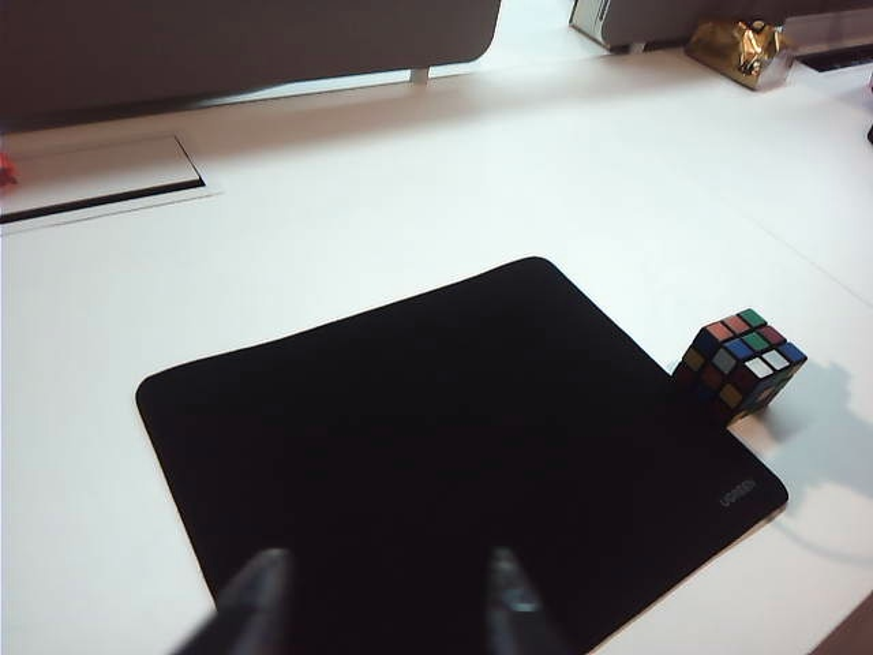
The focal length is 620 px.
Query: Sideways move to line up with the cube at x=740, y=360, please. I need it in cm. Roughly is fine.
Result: 22 cm right
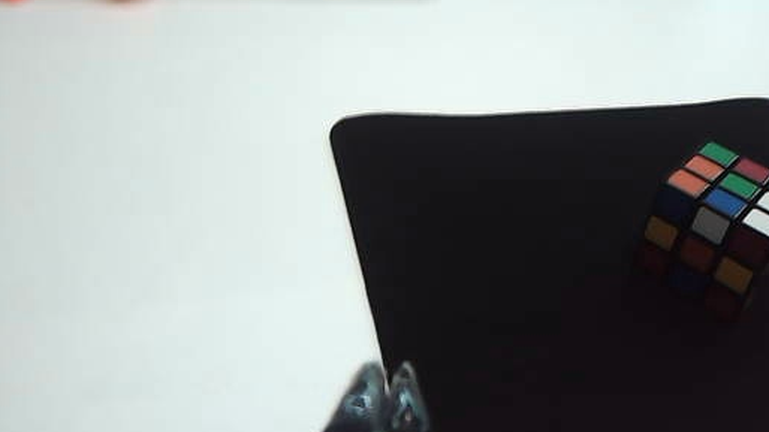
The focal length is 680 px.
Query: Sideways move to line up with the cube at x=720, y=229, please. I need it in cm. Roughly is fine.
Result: 13 cm right
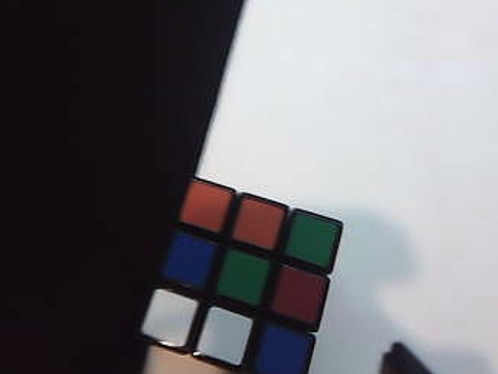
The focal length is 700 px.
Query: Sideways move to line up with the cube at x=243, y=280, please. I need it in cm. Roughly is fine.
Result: 2 cm right
